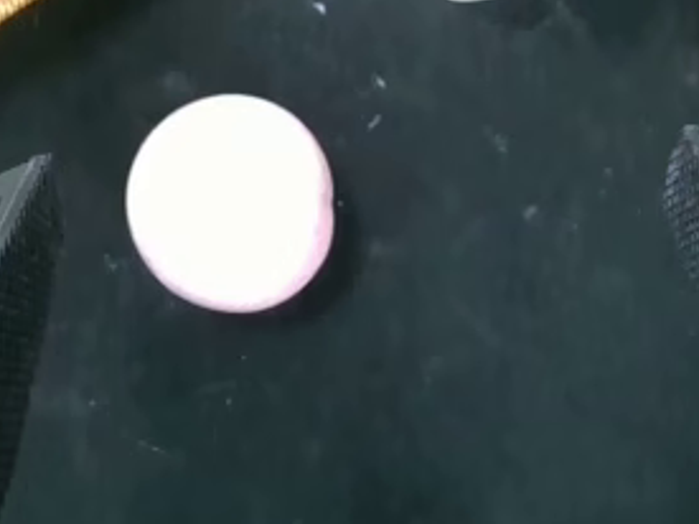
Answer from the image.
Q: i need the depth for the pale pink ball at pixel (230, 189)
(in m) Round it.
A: 0.25 m from the camera.
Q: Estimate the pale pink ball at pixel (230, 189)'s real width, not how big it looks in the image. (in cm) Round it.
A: My estimate is 6 cm.
